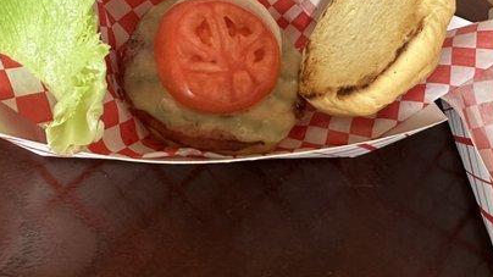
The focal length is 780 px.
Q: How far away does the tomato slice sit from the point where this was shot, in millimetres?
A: 469
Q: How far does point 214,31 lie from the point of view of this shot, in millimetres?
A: 472
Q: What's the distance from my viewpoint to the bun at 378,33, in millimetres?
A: 482
